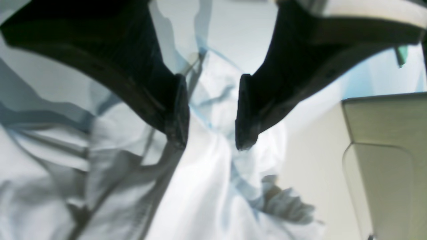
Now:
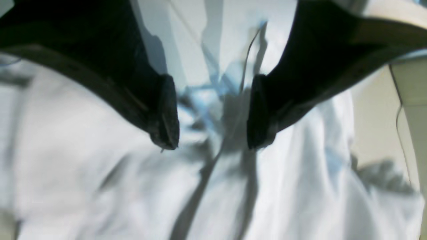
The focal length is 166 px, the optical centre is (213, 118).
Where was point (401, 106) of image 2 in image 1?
[351, 144]
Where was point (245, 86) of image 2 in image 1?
hidden
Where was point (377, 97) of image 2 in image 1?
[322, 132]
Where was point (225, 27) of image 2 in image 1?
[161, 52]
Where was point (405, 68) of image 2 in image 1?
[357, 108]
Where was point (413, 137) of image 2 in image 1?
[363, 174]
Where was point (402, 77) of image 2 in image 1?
[354, 116]
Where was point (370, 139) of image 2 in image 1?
[307, 170]
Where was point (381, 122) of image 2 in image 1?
[324, 156]
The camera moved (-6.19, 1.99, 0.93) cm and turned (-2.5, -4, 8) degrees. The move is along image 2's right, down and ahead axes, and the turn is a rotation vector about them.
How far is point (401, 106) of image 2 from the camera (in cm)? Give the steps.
Match in image 1: (351, 144)
Lens distortion: too large to triangulate
Depth by eye ≈ 39.7 cm
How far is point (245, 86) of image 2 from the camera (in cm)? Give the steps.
Match in image 1: hidden, so can't triangulate
Depth by eye ≈ 17.7 cm
